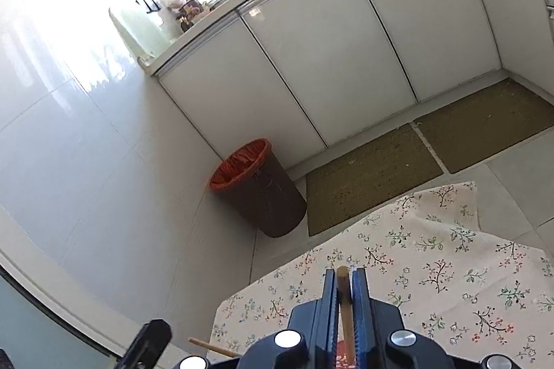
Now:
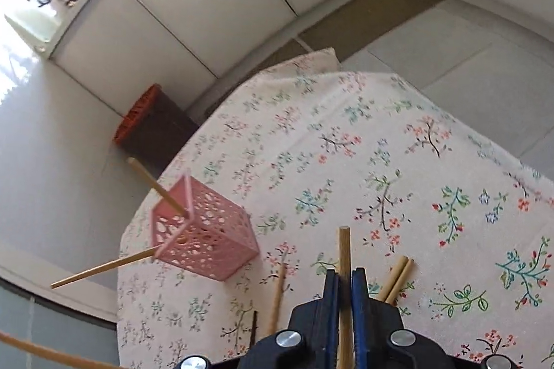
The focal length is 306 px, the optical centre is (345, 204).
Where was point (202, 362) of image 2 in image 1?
on the gripper
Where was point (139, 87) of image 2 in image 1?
[245, 135]
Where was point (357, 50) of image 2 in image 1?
[477, 161]
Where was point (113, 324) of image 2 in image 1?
out of view
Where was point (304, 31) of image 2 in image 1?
[421, 118]
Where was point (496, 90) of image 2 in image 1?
out of view
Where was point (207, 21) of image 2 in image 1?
[328, 87]
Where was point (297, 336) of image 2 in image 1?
on the gripper
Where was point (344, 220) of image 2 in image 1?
out of view
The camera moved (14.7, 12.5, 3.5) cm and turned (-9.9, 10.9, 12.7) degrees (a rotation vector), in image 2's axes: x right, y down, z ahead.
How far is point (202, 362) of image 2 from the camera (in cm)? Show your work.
Same point in image 1: it moves with the camera, so can't triangulate
Estimated depth ≈ 6.6 cm
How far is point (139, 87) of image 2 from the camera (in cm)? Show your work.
Same point in image 1: (245, 135)
Lens distortion: too large to triangulate
Estimated depth ≈ 93.6 cm
